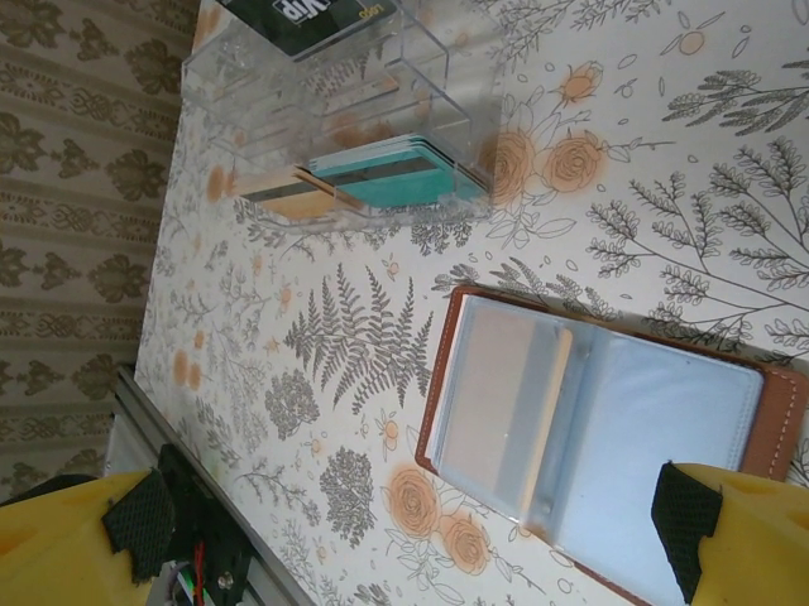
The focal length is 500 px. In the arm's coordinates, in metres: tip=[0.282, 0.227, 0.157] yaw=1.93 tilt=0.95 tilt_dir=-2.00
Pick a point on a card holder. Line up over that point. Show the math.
Card holder: pixel (607, 469)
Going straight down, the gripper lands at: (659, 436)
Gap right in the picture ≈ -0.022 m
Gap up in the picture ≈ -0.014 m
Picture right, in the arm's axes = (cos(yaw), sin(yaw)) = (cos(1.93), sin(1.93)) = (-0.352, 0.936)
Picture up, in the arm's axes = (-sin(yaw), cos(yaw)) = (-0.936, -0.352)
Move = gap right × picture right + gap up × picture up = -0.022 × (-0.352, 0.936) + (-0.014) × (-0.936, -0.352) = (0.021, -0.016) m
New position = tip + move = (0.282, 0.227) + (0.021, -0.016) = (0.303, 0.211) m
Length of the move = √(0.021² + (-0.016)²) = 0.026 m
Lined up already (within 0.02 m)? 0.026 ≥ 0.02, so no
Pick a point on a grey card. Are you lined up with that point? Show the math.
Grey card: pixel (493, 398)
Going straight down, the gripper lands at: (659, 436)
Gap right in the picture ≈ -0.074 m
Gap up in the picture ≈ 0.015 m
Picture right, in the arm's axes = (cos(yaw), sin(yaw)) = (cos(1.93), sin(1.93)) = (-0.352, 0.936)
Picture up, in the arm's axes = (-sin(yaw), cos(yaw)) = (-0.936, -0.352)
Move = gap right × picture right + gap up × picture up = -0.074 × (-0.352, 0.936) + 0.015 × (-0.936, -0.352) = (0.012, -0.075) m
New position = tip + move = (0.282, 0.227) + (0.012, -0.075) = (0.294, 0.152) m
Length of the move = √(0.012² + (-0.075)²) = 0.076 m
Lined up (within 0.02 m)? 0.076 ≥ 0.02, so no
